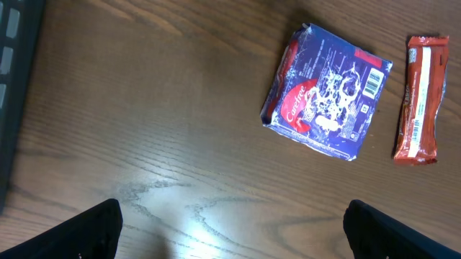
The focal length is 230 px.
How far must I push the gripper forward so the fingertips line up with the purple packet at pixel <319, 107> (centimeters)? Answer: 17.5cm
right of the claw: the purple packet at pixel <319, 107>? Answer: yes
